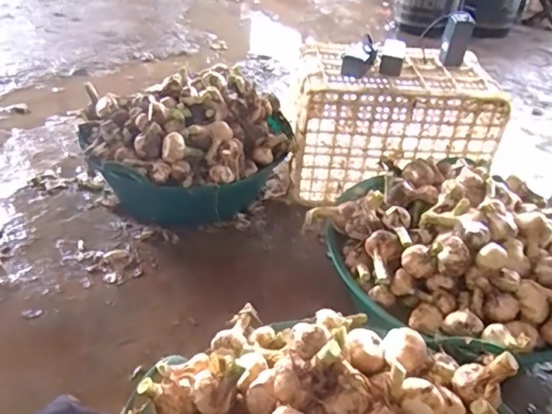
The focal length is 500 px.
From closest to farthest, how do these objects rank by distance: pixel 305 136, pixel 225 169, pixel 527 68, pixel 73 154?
1. pixel 225 169
2. pixel 305 136
3. pixel 73 154
4. pixel 527 68

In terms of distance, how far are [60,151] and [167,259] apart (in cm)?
61.6

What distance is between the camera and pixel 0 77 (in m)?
1.934

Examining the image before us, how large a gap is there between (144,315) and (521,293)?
70.8cm

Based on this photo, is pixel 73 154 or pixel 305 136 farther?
pixel 73 154

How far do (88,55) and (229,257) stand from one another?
1473mm

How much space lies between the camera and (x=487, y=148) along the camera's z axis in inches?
49.82

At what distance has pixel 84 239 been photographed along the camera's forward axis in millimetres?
1205

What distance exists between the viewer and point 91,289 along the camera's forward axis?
1.073 meters

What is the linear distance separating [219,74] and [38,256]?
60.1 centimetres

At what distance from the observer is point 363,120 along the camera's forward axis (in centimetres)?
120.9

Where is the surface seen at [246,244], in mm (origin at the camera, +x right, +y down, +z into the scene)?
(-71, 91, 1221)

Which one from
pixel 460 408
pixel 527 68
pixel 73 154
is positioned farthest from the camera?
pixel 527 68

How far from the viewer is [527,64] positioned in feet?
8.374

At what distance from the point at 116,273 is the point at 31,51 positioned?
1.507 metres

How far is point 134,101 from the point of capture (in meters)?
1.214

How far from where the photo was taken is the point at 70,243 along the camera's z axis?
118.2 cm

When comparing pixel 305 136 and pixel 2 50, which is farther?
pixel 2 50

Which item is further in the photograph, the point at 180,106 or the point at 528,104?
the point at 528,104

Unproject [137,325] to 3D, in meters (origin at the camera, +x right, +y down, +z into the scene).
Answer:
(-0.280, 0.239, 1.014)

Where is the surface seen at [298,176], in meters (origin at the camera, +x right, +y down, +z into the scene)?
(0.056, -0.078, 1.272)

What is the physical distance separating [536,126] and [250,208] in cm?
124.1

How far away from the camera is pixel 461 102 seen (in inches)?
47.05
